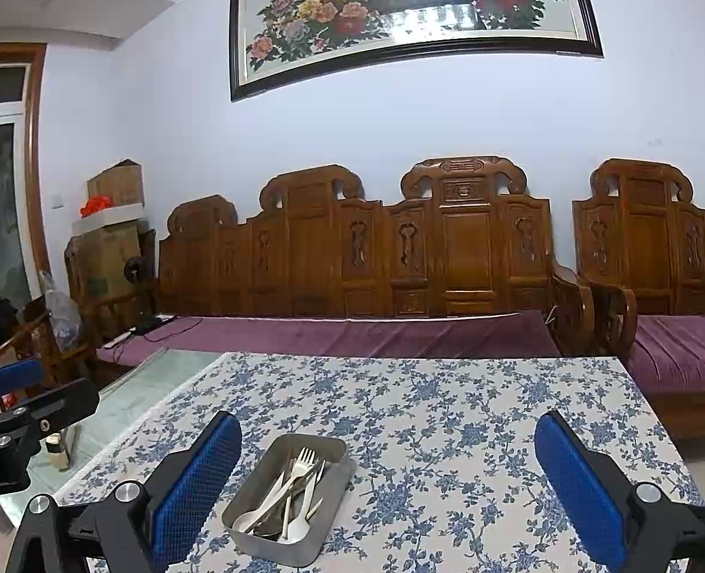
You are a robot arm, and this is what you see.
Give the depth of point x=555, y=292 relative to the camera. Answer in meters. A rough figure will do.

1.19 m

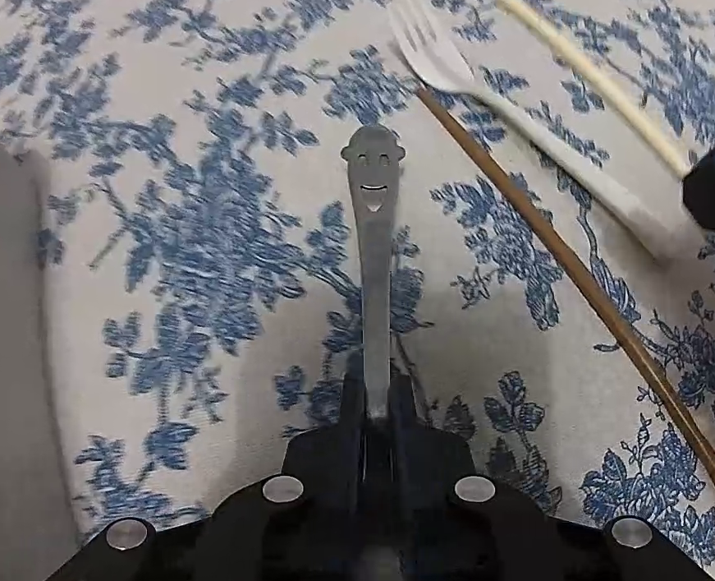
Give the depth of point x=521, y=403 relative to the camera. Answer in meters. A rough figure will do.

0.14 m

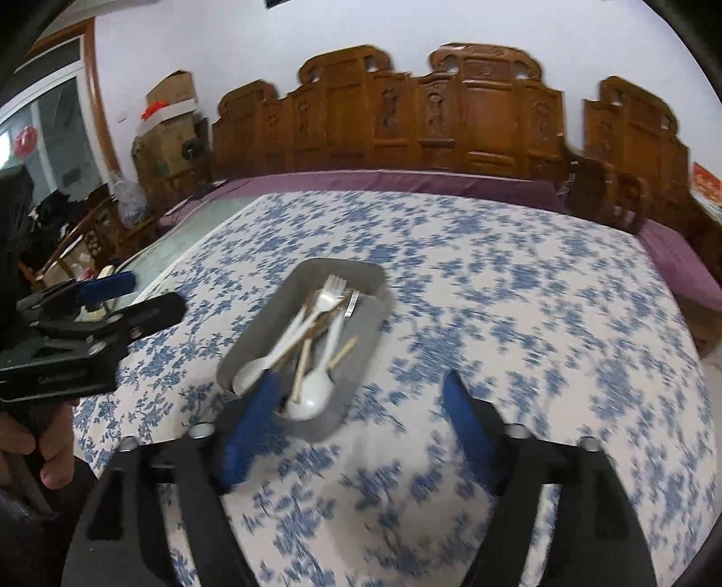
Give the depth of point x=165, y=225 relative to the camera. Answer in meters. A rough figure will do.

1.28 m

